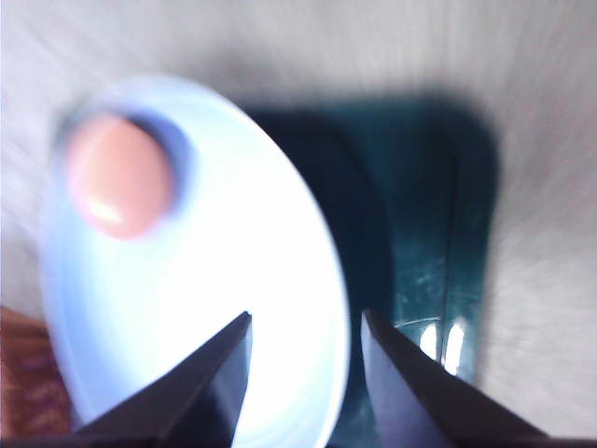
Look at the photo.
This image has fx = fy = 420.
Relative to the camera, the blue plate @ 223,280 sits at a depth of 0.209 m.
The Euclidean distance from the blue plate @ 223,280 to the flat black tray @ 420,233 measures 0.101 m.
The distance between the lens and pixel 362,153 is 0.166 m.
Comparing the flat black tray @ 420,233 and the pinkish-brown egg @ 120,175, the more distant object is the pinkish-brown egg.
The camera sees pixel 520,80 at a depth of 0.137 m.
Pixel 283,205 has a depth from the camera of 0.178 m.
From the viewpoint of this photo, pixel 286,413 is 0.189 m away.
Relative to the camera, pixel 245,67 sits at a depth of 0.192 m.
